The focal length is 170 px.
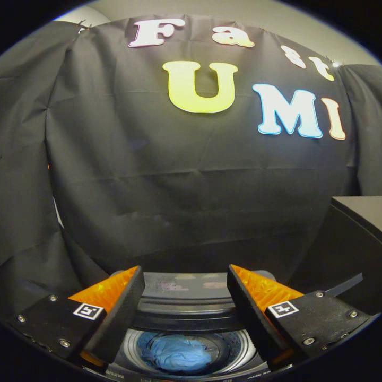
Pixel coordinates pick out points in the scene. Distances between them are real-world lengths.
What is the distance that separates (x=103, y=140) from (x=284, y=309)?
0.681 m

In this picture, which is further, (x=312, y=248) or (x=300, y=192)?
(x=300, y=192)

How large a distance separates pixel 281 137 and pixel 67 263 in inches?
43.19

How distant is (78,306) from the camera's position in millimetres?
57

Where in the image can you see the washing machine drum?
(184, 351)

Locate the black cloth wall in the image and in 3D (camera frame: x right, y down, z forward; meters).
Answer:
(188, 185), at (-0.007, -0.026, 0.700)

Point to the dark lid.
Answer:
[366, 241]

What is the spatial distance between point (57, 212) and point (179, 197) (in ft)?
1.667

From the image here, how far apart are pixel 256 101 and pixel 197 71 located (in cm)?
29.3

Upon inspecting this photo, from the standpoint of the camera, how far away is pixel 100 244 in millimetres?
636

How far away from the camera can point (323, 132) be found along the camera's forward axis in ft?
2.203

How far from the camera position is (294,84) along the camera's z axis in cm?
60.1

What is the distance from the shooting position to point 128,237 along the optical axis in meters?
0.672

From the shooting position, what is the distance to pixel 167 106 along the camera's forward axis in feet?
1.981

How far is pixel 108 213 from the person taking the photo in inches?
24.56

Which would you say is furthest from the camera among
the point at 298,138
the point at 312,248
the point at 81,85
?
the point at 298,138

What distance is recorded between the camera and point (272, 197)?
0.755 meters

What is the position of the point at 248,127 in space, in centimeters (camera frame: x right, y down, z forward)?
(24.7, -31.1, 66.6)

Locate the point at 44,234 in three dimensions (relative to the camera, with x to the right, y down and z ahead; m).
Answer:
(-0.518, 0.170, 0.429)

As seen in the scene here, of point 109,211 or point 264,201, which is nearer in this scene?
point 109,211
